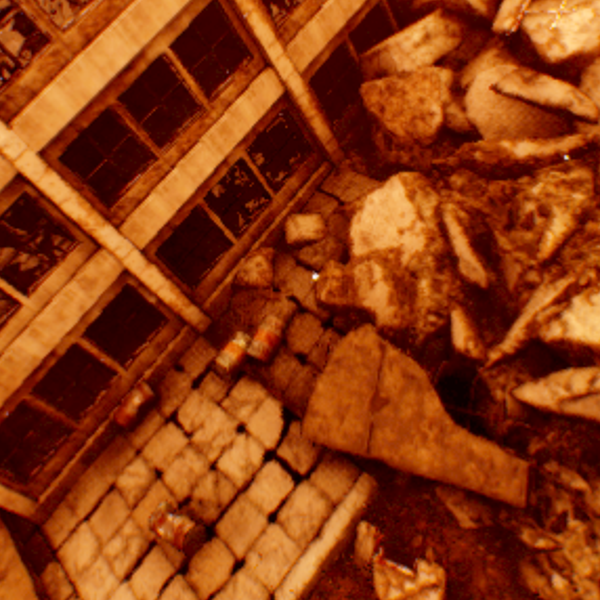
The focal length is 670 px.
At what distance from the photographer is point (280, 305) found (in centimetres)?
1459

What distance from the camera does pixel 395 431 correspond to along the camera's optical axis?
1142cm

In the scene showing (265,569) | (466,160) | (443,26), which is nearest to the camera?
(265,569)

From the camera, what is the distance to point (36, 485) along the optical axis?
46.4 feet

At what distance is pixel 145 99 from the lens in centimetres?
1486

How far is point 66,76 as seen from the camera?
34.5ft

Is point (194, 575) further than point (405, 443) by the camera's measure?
Yes

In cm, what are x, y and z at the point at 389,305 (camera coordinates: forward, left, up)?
(1292, -165, 0)

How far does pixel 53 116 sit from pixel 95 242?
2662mm

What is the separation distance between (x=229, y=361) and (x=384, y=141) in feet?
19.3

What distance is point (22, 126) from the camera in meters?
10.4

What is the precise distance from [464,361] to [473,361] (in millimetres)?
192

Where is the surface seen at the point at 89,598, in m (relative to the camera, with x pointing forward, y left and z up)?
(13.16, 3.89, -5.30)

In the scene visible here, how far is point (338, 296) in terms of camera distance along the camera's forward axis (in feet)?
44.6

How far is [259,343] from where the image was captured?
1369cm

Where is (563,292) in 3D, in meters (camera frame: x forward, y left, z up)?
(10.96, -4.13, 0.21)

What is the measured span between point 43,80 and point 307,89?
582 centimetres

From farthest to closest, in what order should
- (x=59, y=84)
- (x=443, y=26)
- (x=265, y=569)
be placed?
1. (x=443, y=26)
2. (x=265, y=569)
3. (x=59, y=84)

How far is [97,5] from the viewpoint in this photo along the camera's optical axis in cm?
1045

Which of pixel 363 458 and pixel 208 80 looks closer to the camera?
pixel 363 458

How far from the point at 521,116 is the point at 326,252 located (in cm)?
488

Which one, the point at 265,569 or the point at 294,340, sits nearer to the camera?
the point at 265,569

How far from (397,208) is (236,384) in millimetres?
4827
